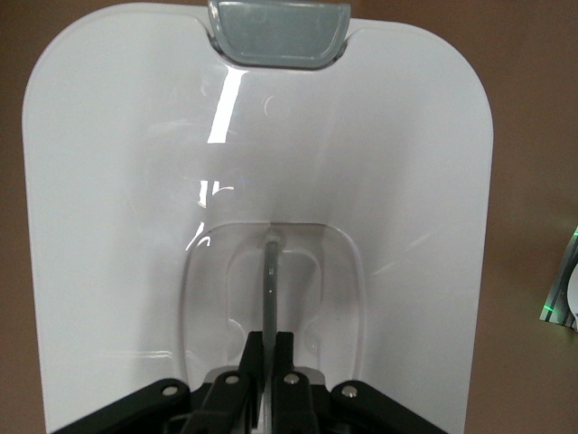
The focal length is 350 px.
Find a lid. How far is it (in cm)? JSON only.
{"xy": [117, 226], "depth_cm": 17.8}
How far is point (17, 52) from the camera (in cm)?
36.8
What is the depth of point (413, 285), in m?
0.199
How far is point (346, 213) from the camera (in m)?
0.194
